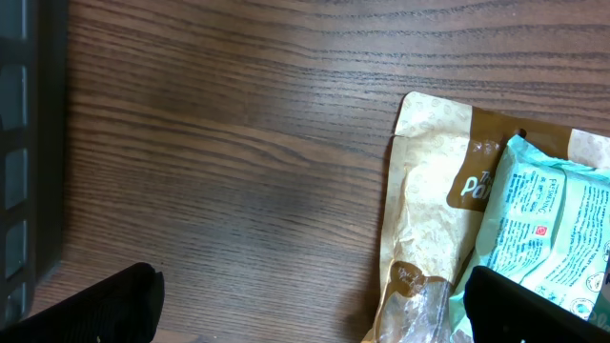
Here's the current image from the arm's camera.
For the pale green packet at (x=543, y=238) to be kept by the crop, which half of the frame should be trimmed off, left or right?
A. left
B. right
A. left
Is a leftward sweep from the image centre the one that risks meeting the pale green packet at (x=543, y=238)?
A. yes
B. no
B. no
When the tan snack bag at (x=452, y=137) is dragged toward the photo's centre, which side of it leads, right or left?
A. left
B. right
A. left
